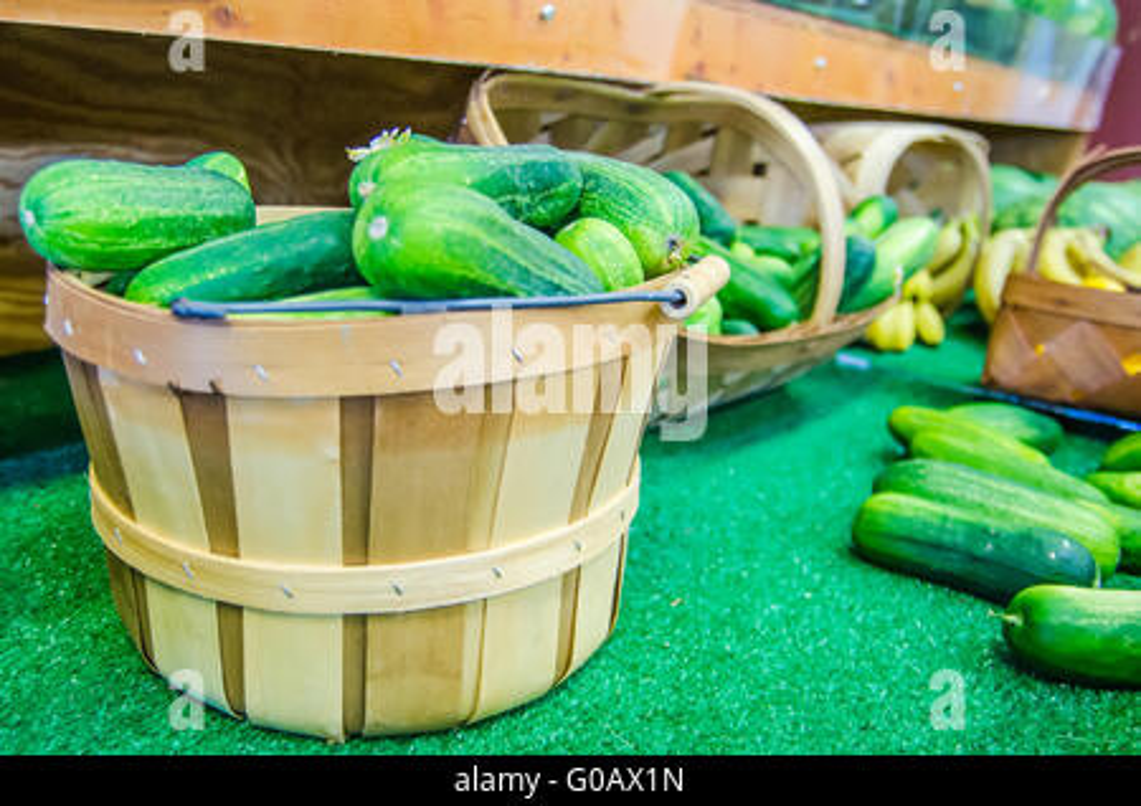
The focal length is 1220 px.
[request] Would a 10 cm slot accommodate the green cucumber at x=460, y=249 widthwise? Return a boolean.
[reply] true
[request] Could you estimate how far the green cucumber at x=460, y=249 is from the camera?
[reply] 74.1 cm
